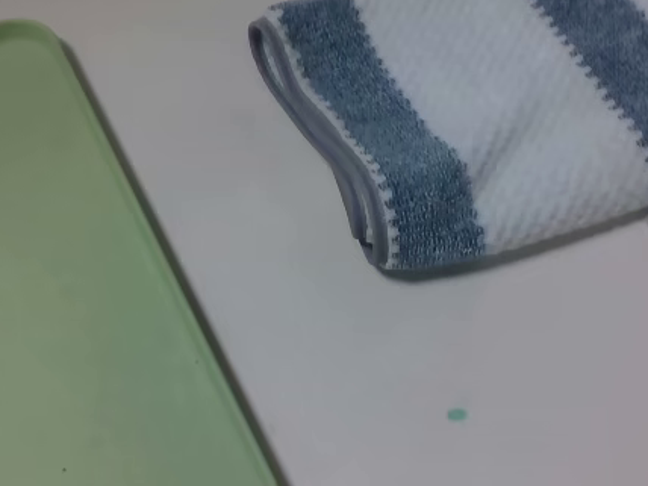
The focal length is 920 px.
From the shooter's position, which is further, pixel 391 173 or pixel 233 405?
pixel 233 405

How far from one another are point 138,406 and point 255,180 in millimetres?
141

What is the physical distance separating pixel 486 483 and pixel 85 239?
0.792 ft

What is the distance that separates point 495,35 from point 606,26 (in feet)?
0.157

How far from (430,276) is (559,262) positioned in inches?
2.48

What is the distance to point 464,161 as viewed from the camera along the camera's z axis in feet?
1.231

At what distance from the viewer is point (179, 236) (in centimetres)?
48.7

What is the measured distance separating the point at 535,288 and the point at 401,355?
7.4 centimetres

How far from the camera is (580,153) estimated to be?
0.382 m

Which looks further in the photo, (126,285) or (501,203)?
(126,285)

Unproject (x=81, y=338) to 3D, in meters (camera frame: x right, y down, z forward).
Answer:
(-0.122, 0.048, 0.456)

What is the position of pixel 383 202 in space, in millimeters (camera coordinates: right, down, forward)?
(23, -16, 362)

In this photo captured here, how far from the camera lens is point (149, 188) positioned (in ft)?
1.656

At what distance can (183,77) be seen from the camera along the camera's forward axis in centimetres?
54.6

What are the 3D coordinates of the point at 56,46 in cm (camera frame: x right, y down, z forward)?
(-16.1, -11.8, 55.5)

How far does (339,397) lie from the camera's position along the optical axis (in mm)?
432

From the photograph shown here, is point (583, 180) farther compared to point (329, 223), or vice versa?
point (329, 223)

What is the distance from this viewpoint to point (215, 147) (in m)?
0.517

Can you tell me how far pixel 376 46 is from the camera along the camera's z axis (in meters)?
0.408

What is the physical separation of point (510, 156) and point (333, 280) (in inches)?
4.76

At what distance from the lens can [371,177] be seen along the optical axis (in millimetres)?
367
